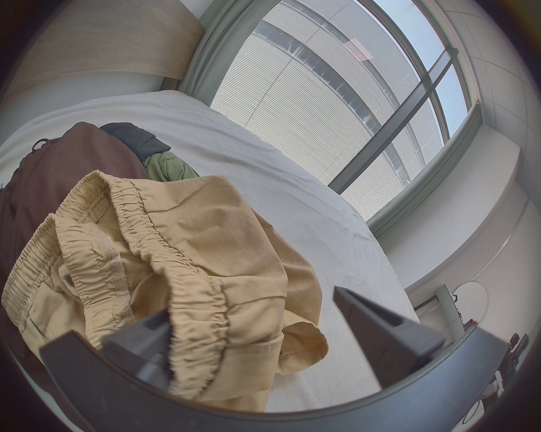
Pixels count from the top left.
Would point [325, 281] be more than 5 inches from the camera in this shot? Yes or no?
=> Yes.
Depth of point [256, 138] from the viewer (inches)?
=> Around 34.9 inches.
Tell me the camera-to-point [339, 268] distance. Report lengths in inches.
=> Around 15.2 inches.
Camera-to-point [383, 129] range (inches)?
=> Around 41.1 inches.
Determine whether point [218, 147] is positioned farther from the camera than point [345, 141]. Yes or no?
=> No.
